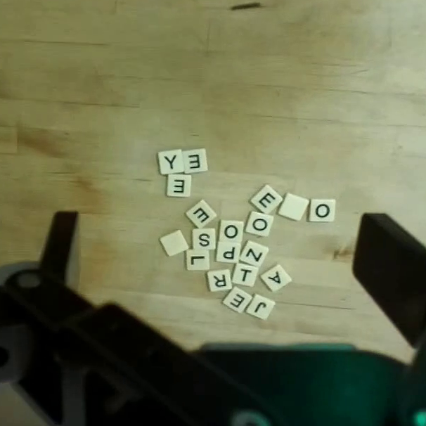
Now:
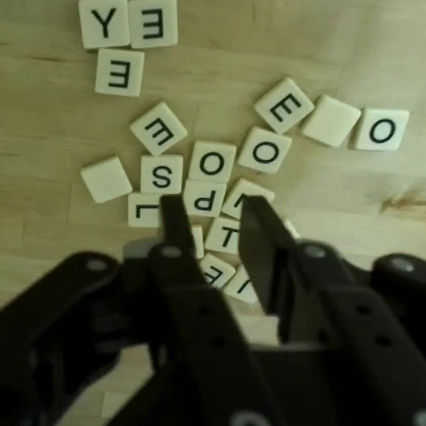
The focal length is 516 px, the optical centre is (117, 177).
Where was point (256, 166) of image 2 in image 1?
[256, 232]
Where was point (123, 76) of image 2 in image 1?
[181, 187]
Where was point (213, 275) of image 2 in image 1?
[238, 300]
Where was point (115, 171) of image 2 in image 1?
[179, 237]
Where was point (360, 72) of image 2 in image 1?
[305, 180]
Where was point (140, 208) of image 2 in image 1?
[193, 258]
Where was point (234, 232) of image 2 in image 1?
[248, 272]
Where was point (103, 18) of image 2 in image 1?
[170, 160]
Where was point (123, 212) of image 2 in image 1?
[184, 261]
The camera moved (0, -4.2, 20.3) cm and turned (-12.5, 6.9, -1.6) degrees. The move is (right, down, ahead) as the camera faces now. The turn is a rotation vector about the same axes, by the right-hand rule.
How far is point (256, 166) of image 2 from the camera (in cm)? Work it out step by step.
In image 1: (256, 232)
Lens distortion: small
Corrected for the turn = (256, 232) rotated by (12.5, -6.9, 1.6) degrees = (191, 122)
Parallax in x = 191 - 256 = -65 px
Pixels from centre = 191 - 117 = 74 px
Depth = (focal length * move right - pixels from centre * move ahead) / parallax = (516 * 0 - 74 * 20.3) / (-65) = (0 - 1502.2) / (-65) = -1502.2 / (-65) = 23.1 cm
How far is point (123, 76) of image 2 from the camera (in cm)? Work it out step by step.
In image 1: (181, 187)
Lens distortion: small
Corrected for the turn = (181, 187) rotated by (12.5, -6.9, 1.6) degrees = (120, 74)
Parallax in x = 120 - 123 = -3 px, too small to triangulate
Depth ~ 20.9 cm
